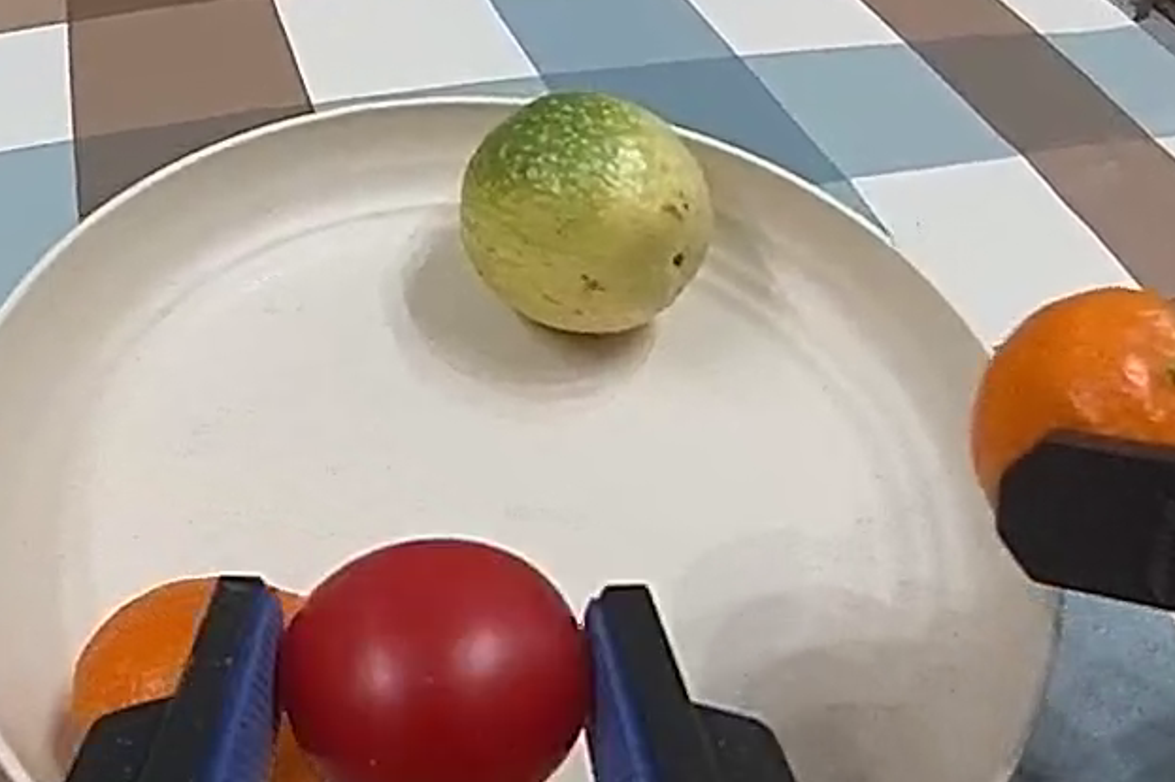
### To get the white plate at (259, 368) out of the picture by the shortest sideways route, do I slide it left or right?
left

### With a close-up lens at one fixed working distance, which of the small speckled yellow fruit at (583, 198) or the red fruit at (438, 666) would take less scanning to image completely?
the red fruit

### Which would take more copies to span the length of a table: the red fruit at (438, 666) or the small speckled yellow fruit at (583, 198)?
the red fruit

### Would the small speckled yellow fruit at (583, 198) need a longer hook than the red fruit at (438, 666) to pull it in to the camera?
yes

